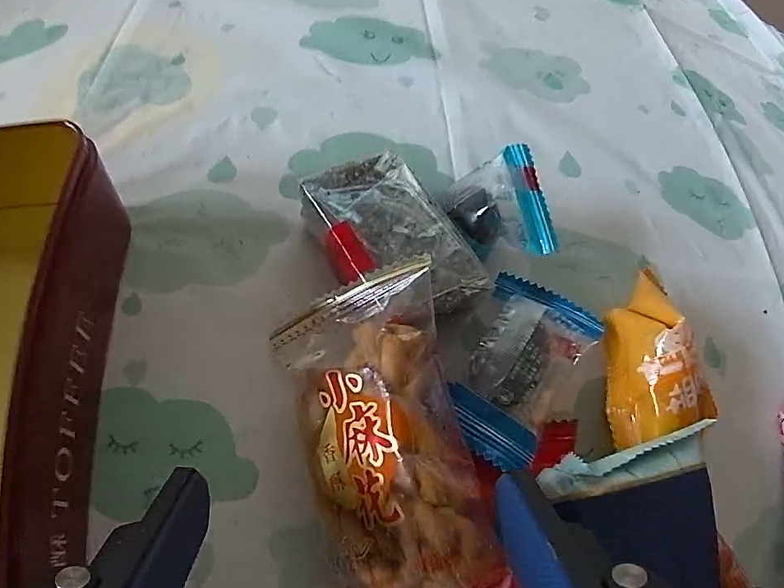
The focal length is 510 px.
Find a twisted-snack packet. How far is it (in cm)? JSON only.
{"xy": [400, 507], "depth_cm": 11.4}
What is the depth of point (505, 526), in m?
0.103
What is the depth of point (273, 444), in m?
0.152
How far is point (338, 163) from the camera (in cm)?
19.2
